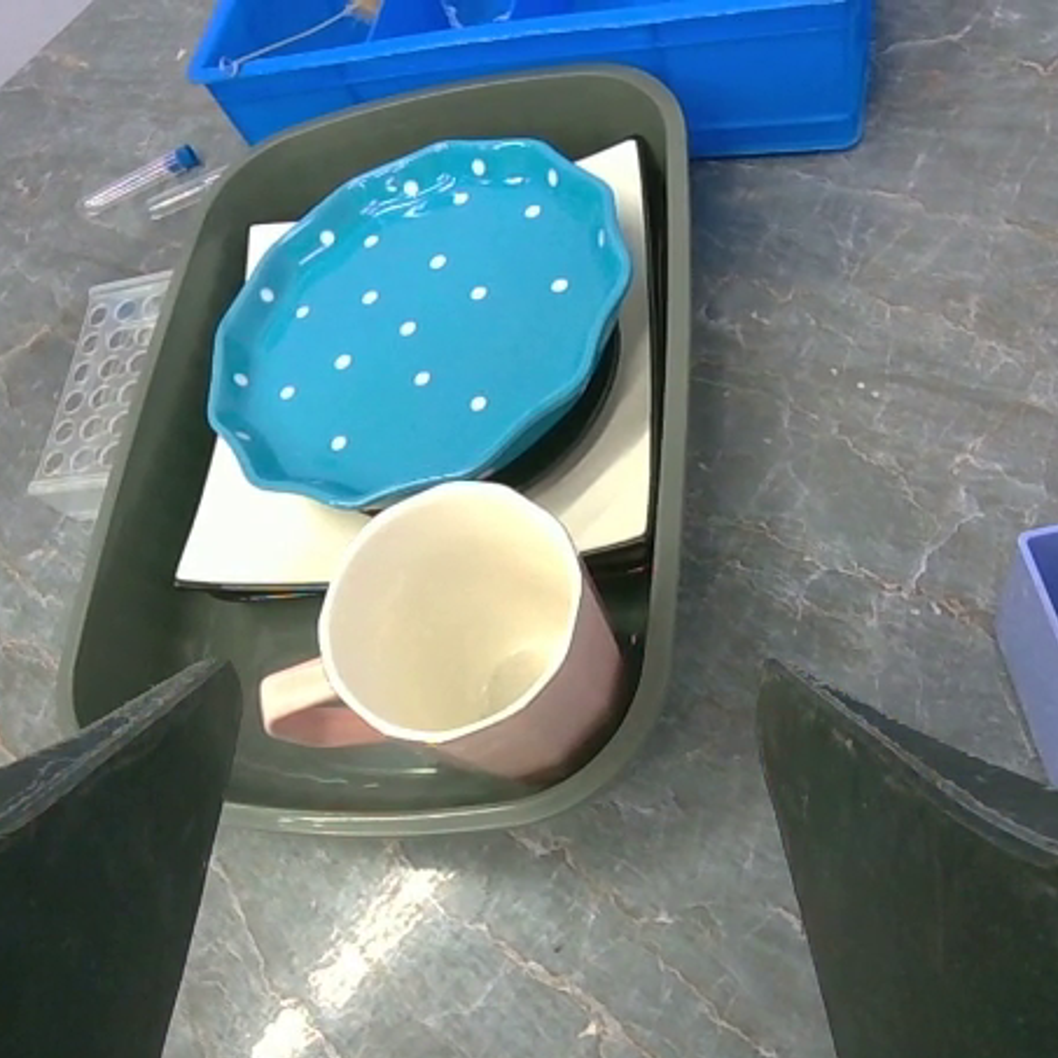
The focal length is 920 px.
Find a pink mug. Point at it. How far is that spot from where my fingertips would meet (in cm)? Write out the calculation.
Where the fingertips would meet: at (495, 690), depth ≈ 14.9 cm
Pink mug: at (468, 643), depth ≈ 34.7 cm
Ahead = object depth − fingertip depth = 34.7 − 14.9 = 19.8 cm
Right of the fingertips ≈ -1.3 cm
Down from the fingertips ≈ 1.0 cm
Total distance = √(ahead² + right² + down²) = √(19.8² + (-1.3)² + 1.0²) = 19.9 cm
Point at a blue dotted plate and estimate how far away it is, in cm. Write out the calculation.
Location: (421, 328)
Edge pixels: (235, 450), (613, 198)
Size in the image = √((613 − 235)² + (450 − 198)²) = 454 px
Real size ≈ 19.0 cm
Depth = focal length × real size ÷ size in the image = 920 × 19.0 ÷ 454 = 38.5 cm
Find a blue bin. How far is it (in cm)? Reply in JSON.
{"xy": [762, 75], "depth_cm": 40.4}
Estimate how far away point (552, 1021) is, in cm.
32.3
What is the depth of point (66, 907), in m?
0.092
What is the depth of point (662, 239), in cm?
41.5
